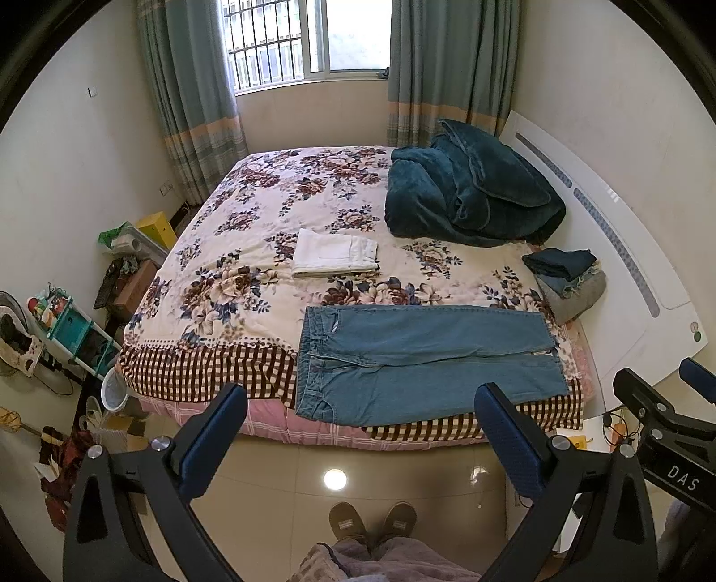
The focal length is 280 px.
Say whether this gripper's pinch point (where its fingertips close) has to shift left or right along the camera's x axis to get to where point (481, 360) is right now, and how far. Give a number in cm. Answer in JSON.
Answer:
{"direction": "right", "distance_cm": 37.7}

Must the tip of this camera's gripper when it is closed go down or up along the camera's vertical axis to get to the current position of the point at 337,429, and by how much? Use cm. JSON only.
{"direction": "down", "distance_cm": 31.6}

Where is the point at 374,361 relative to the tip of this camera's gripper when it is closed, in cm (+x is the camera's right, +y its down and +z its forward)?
(4.2, 13.5, 63.6)

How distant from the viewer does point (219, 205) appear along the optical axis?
136.1cm

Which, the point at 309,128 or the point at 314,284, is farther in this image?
the point at 309,128

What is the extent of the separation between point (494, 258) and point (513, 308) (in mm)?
266

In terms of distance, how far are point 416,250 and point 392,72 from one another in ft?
4.544

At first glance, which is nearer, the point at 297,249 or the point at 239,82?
the point at 297,249

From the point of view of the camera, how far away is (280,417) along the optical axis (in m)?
0.703

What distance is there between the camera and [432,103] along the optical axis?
1509mm

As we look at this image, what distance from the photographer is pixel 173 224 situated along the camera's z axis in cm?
206.2

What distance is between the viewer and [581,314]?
86.2 cm

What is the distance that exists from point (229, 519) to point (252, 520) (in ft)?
0.364

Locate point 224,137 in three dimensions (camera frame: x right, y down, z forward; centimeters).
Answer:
(-113.5, -137.8, 177.6)

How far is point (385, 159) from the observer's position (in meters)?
1.553

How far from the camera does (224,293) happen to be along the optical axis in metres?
0.942

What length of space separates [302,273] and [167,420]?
1076 millimetres

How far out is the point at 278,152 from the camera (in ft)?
5.707

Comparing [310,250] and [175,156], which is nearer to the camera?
[310,250]

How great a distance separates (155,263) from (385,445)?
1.922m

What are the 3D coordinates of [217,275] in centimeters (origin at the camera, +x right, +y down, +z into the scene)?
(-58.2, -10.9, 100.2)

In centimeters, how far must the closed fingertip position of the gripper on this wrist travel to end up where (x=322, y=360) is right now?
66.6

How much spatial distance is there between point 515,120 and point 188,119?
2.493m

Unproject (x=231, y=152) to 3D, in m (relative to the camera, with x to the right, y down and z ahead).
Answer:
(-1.112, -1.294, 1.910)

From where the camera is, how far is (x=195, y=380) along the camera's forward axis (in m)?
0.727
